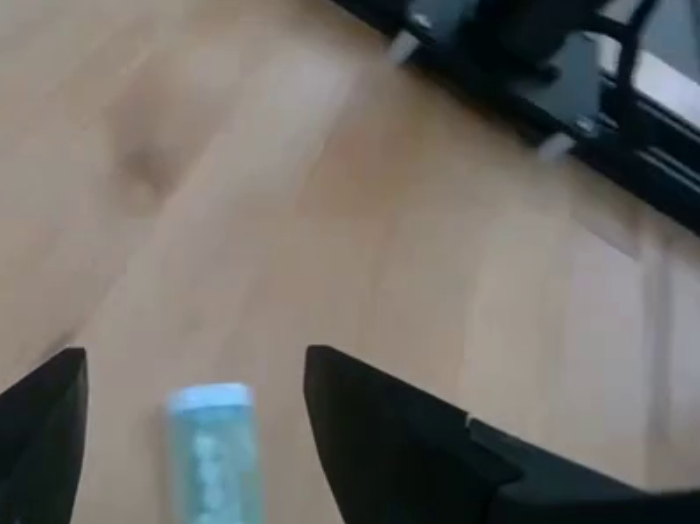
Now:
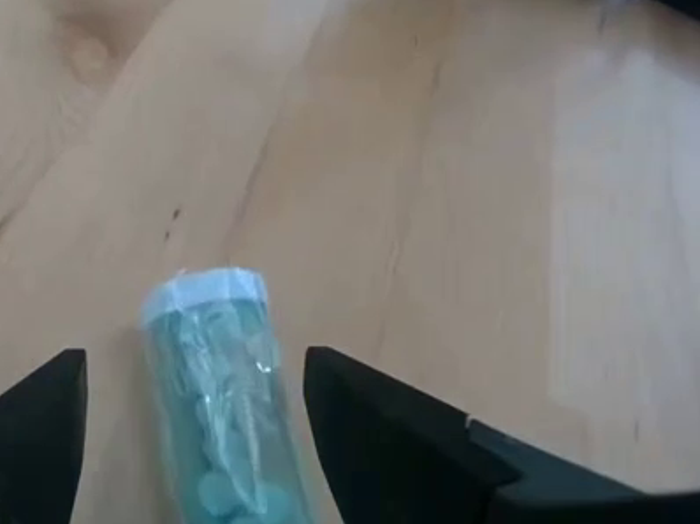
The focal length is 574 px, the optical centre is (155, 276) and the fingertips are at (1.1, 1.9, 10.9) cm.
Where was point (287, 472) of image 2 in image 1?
[255, 523]
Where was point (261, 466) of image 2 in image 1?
[240, 512]
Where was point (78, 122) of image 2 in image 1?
[131, 247]
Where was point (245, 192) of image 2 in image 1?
[246, 308]
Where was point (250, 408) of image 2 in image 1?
[236, 481]
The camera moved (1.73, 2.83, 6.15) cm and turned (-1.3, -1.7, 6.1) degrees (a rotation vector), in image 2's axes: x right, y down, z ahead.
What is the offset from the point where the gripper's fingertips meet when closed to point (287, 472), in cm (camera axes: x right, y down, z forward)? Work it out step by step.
Match in image 1: (255, 523)
Lens distortion: small, but the point shifts too little to triangulate reliably
Depth by eye ≈ 11.2 cm
Right of the camera = (x - centre x) · depth / focal length = (287 - 155) · 11.2 / 574 = 2.6 cm
Down from the camera = (y - centre y) · depth / focal length = (472 - 276) · 11.2 / 574 = 3.8 cm
From the fingertips = (right, down, depth) - fingertips = (2.6, 3.8, 11.2) - (1.1, 1.9, 10.9) = (1.5, 1.9, 0.3) cm
If I closed now, would that point be between the fingertips? no
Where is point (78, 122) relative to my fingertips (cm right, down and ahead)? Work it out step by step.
Match in image 1: (131, 247)
Lens distortion: small
Without the rotation = (131, 247) rotated by (1.3, 1.7, -6.1) degrees = (144, 236)
Parallax in y = 236 - 122 = 114 px
Pixels from centre = 236 - 276 = -40 px
Depth = (focal length · move down - pixels from centre · move ahead) / parallax = (574 · 2.83 - (-40) · 6.15) / 114 = (1624.42 - (-246)) / 114 = 1870.42 / 114 = 16.4 cm
Right of the camera = (x - centre x) · depth / focal length = (78 - 155) · 16.4 / 574 = -2.2 cm
Down from the camera = (y - centre y) · depth / focal length = (122 - 276) · 16.4 / 574 = -4.4 cm
From the fingertips = (right, down, depth) - fingertips = (-2.2, -4.4, 16.4) - (1.1, 1.9, 10.9) = (-3.3, -6.3, 5.5) cm
If I closed now, would that point be between the fingertips? no
